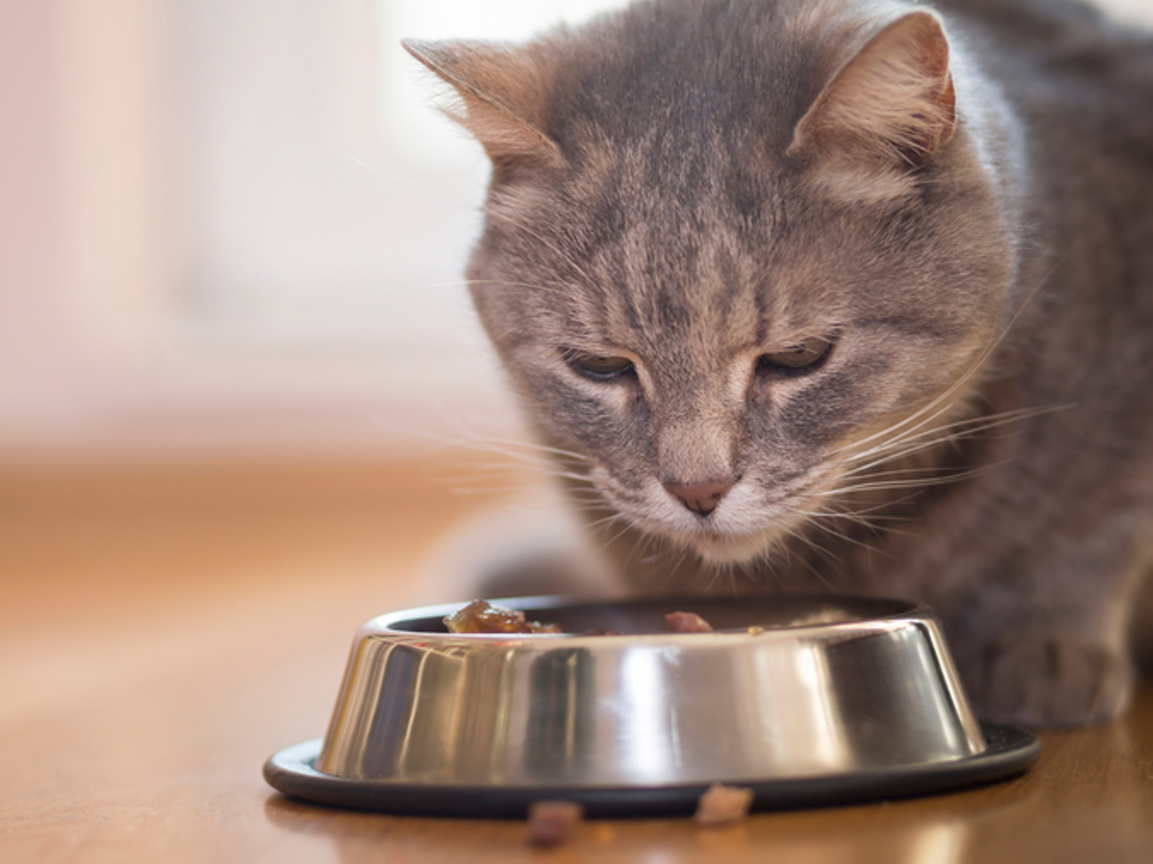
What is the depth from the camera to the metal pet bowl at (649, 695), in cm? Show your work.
Opposite edges: (270, 758), (1042, 753)
Actual size across the view ≈ 15.3 cm
Size in pixels = √((1042 - 270)² + (758 - 753)²) = 772 px
Focal length ≈ 3710 px
Depth = focal length · actual size / size in pixels = 3710 · 15.3 / 772 = 73.5 cm
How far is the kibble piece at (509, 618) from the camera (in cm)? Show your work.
Opposite edges: (443, 623), (555, 624)
Actual size across the view ≈ 2.3 cm
Size in pixels = √((555 - 443)² + (624 - 623)²) = 112 px
Depth = focal length · actual size / size in pixels = 3710 · 2.3 / 112 = 76.2 cm
